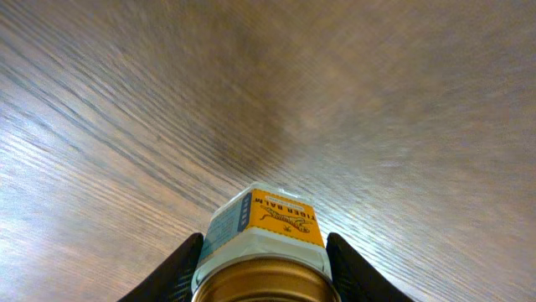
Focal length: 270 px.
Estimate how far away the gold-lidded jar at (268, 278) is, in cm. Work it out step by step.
Actual size ≈ 3.2 cm
Edges: (206, 278), (327, 278)
Size in the image = 327 - 206 = 121 px
Depth = focal length × actual size / size in the image = 270 × 3.2 / 121 = 7.1 cm
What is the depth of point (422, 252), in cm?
15.7
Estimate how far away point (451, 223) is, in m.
0.150
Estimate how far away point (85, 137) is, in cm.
12.1
